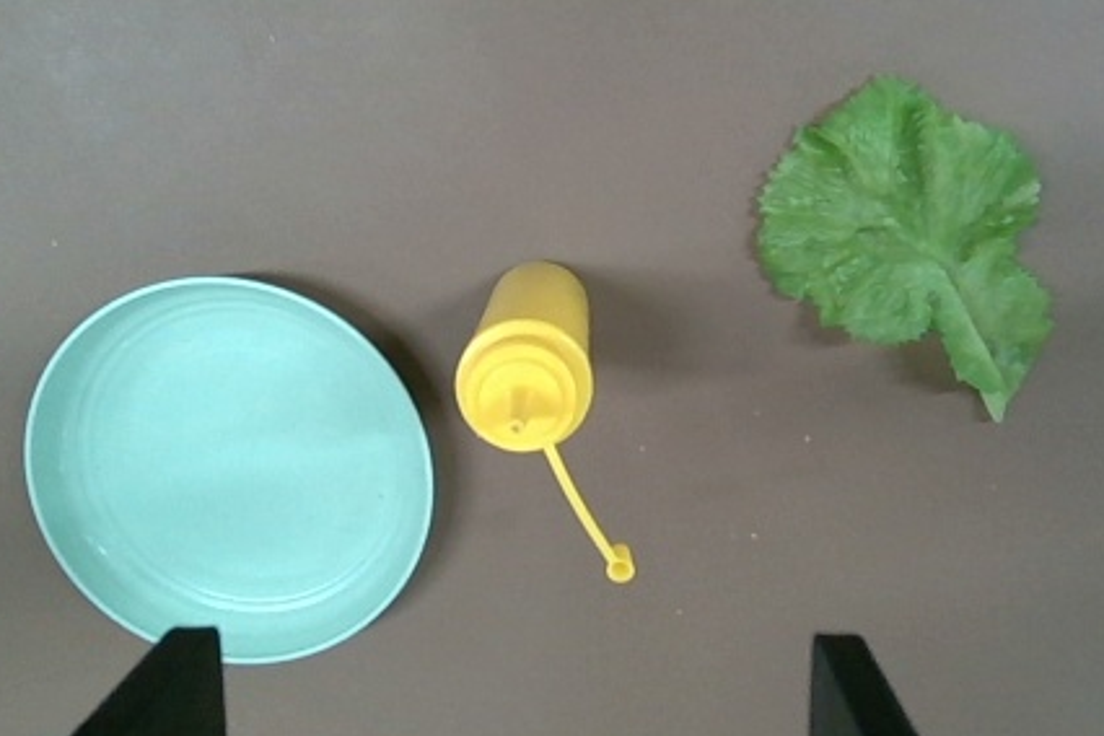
Q: Which is nearer to bumping into the top border of the picture: the leaf or the yellow squeeze bottle at x=524, y=366?
A: The leaf.
Q: To make the leaf bump the yellow squeeze bottle at x=524, y=366 by a sideways shove, should the shove go rightward or leftward, as the camera sees it?
A: Leftward.
Q: Is less or more of the leaf found on the photo's left half than on its right half?
A: Less.
